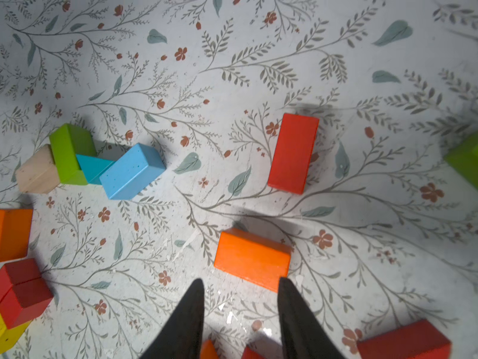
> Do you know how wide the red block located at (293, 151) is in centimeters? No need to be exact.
3 centimeters
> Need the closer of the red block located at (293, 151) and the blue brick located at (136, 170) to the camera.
the red block
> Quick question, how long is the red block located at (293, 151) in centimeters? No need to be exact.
6 centimeters
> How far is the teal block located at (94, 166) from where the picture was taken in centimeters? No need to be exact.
22 centimeters
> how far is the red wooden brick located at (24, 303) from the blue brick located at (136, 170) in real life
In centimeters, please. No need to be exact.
19 centimeters
